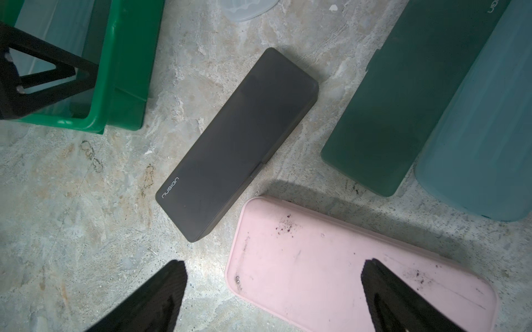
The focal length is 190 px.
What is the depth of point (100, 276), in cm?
24.2
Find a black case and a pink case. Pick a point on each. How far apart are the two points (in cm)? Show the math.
Black case: pixel (274, 97), depth ≈ 18.6 cm
Pink case: pixel (300, 254), depth ≈ 16.0 cm
Gap in the image plane ≈ 13.6 cm
Depth gap = 18.6 - 16.0 = 2.6 cm
Straight-line distance = sqrt(gap in the image plane^2 + depth gap^2) = sqrt(13.6^2 + 2.6^2) = 13.8 cm
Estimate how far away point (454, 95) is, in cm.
15.8
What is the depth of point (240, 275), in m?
0.17
